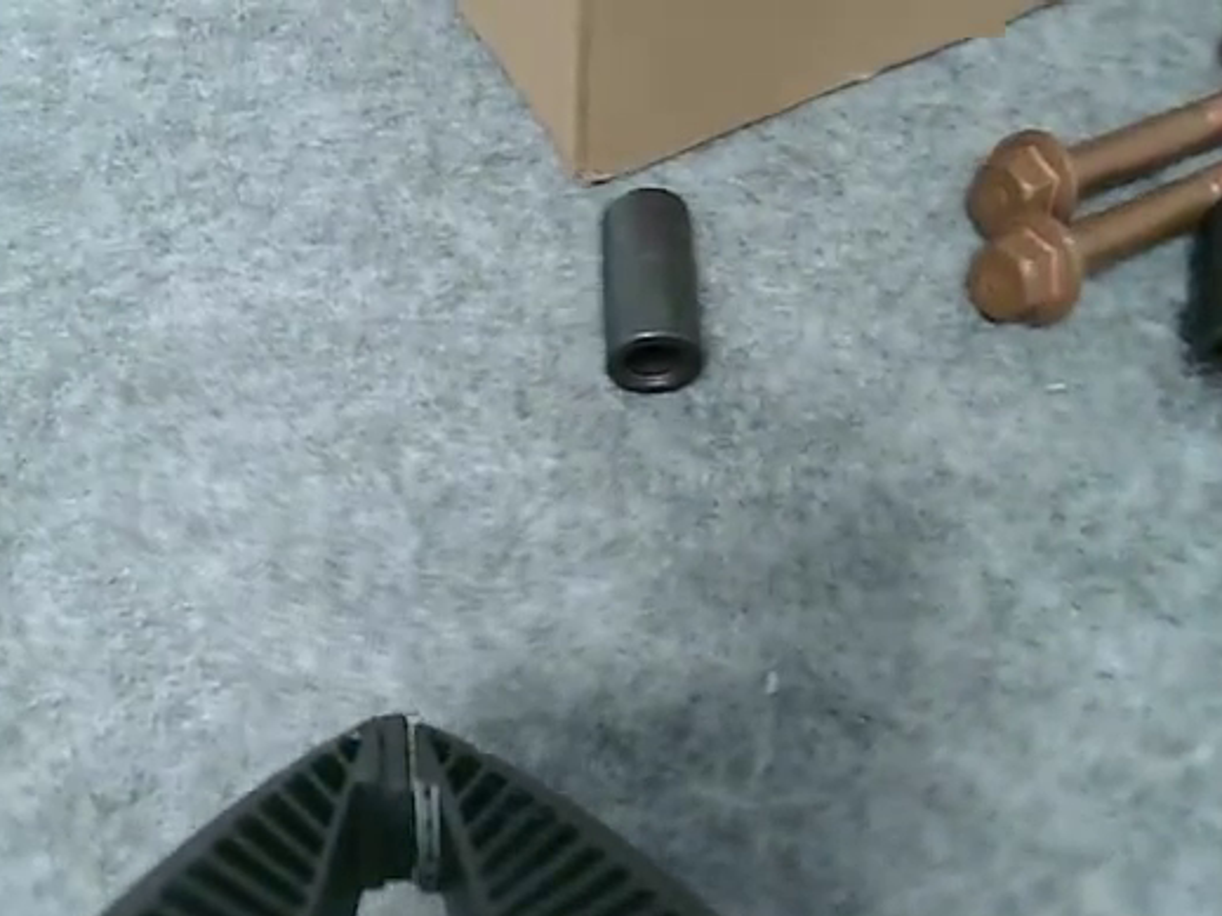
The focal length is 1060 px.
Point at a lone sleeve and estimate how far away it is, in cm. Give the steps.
Pixel: (646, 288)
Edges: (643, 189), (658, 391)
Apparent size = √((658 - 643)² + (391 - 189)²) = 203 px
Real size ≈ 3.8 cm
Distance = focal length · real size / apparent size = 1060 · 3.8 / 203 = 19.8 cm
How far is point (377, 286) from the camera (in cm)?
21.5
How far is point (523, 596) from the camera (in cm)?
18.3
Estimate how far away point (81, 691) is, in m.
0.18
